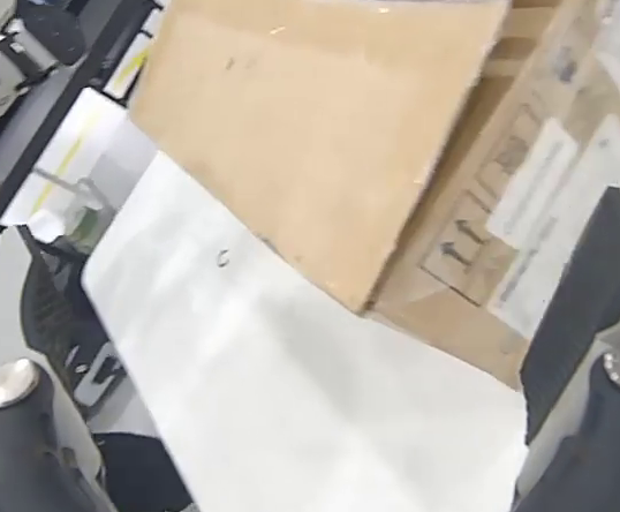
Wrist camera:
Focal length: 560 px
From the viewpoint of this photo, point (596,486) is 65 mm away.
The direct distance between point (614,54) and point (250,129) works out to 171 mm.
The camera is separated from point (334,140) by 230 mm.
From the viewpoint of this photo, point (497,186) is 205 mm away.
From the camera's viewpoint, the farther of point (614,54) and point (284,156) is point (284,156).
